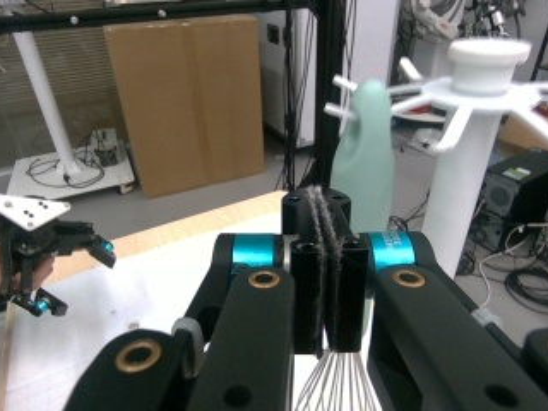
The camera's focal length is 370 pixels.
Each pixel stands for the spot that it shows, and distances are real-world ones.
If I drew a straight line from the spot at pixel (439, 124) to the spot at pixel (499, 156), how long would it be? 53 centimeters
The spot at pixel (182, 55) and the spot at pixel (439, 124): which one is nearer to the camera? the spot at pixel (182, 55)
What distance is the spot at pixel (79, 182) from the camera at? 213 centimeters
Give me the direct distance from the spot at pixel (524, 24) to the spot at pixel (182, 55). 239 centimeters
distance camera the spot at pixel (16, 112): 233 centimeters
